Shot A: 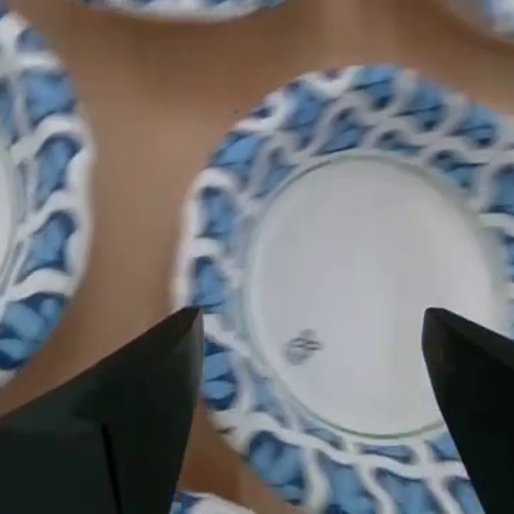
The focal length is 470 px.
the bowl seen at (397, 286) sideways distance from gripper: Right: 5.5cm.
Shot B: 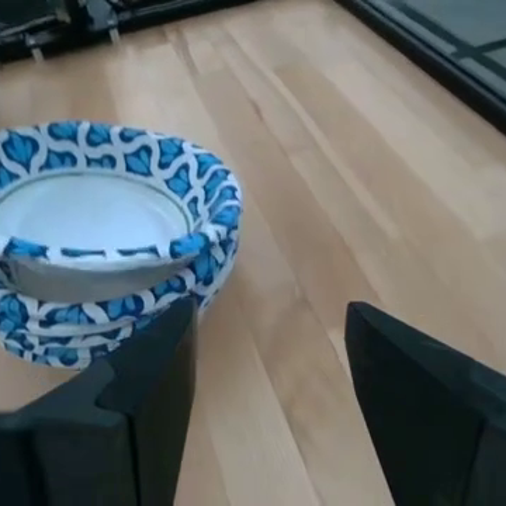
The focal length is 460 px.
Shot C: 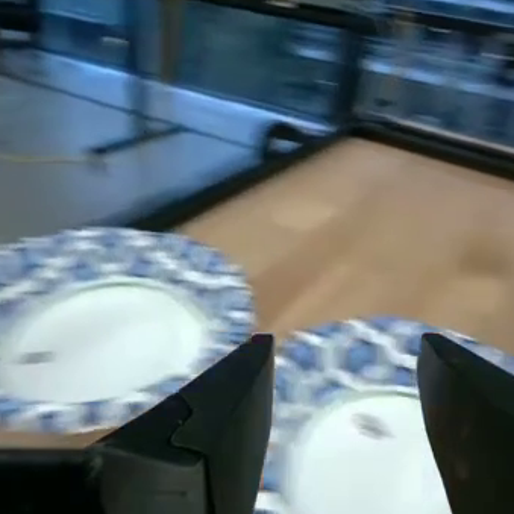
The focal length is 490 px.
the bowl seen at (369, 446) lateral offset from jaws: Right: 2.5cm.
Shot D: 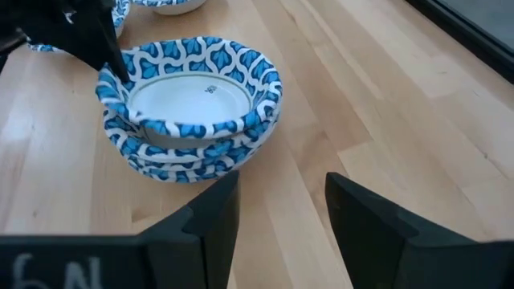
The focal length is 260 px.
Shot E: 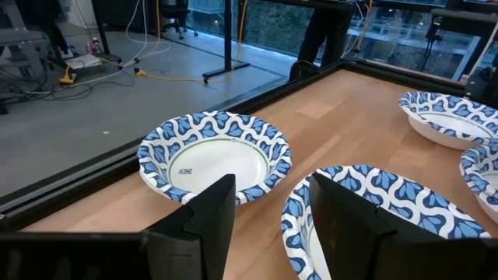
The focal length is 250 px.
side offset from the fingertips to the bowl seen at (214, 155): Left: 6.2cm.
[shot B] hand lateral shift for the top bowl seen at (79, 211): Left: 11.4cm.
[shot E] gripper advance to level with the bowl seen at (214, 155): 22.7cm.
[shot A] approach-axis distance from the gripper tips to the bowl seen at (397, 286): 11.2cm.
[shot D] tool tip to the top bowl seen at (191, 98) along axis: 21.2cm.
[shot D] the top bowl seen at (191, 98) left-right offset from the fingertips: Left: 9.0cm.
